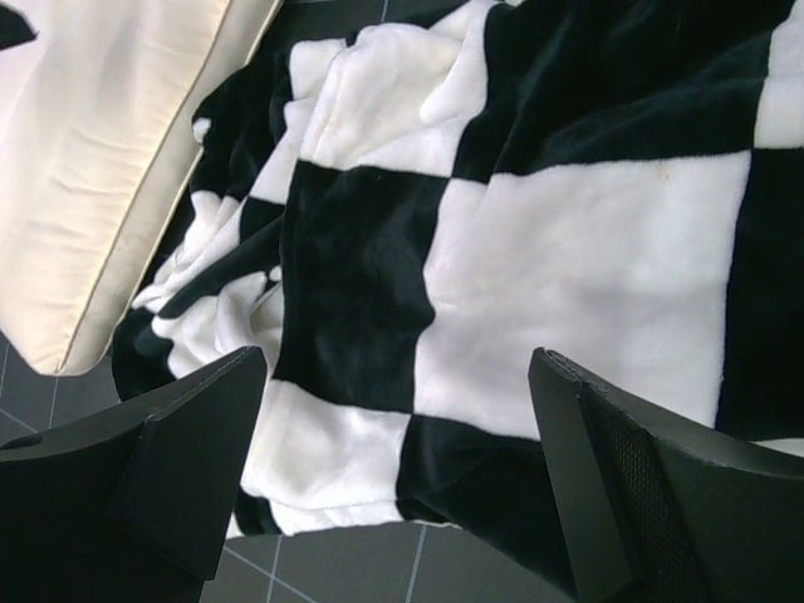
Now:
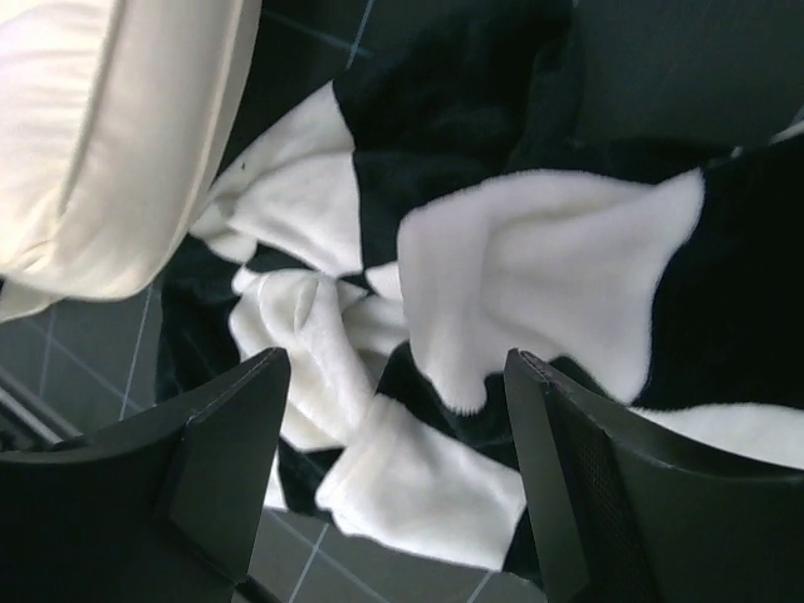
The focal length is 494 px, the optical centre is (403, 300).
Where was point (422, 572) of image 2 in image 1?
[366, 577]
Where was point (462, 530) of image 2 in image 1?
[358, 476]
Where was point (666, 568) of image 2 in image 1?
on the gripper
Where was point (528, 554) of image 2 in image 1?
[411, 477]
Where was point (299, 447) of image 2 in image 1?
hidden
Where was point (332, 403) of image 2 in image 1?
hidden
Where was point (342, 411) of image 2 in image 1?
hidden
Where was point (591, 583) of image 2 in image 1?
on the gripper
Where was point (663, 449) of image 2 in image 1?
on the gripper
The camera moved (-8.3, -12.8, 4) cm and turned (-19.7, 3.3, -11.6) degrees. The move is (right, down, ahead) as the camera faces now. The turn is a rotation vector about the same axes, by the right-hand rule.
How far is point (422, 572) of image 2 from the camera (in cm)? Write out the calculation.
In image 1: (366, 577)
Lens distortion: small
Corrected for the turn = (366, 577) rotated by (19.7, -3.3, 11.6) degrees = (310, 372)
Parallax in y = 372 - 572 = -200 px
Pixels from centre = 372 - 300 = 72 px
Depth = (focal length * move down - pixels from centre * move ahead) / parallax = (494 * (-12.8) - 72 * 4) / (-200) = (-6323.2 - 288) / (-200) = -6611.2 / (-200) = 33.1 cm
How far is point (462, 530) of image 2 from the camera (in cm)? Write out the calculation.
In image 1: (358, 476)
Lens distortion: small
Corrected for the turn = (358, 476) rotated by (19.7, -3.3, 11.6) degrees = (316, 286)
Parallax in y = 286 - 530 = -244 px
Pixels from centre = 286 - 300 = -14 px
Depth = (focal length * move down - pixels from centre * move ahead) / parallax = (494 * (-12.8) - (-14) * 4) / (-244) = (-6323.2 - (-56)) / (-244) = -6267.2 / (-244) = 25.7 cm
